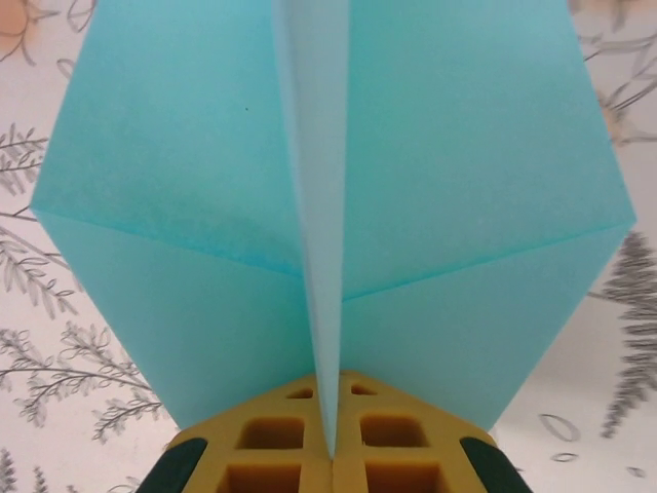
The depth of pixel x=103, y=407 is 12.1 centimeters.
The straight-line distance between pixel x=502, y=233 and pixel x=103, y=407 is 12.3 centimeters.
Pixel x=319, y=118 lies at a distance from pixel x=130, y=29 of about 5.1 centimeters.
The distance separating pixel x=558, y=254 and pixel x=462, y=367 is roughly 3.2 centimeters.
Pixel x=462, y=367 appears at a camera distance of 8.9 centimeters.
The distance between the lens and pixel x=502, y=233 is 8.6 centimeters.
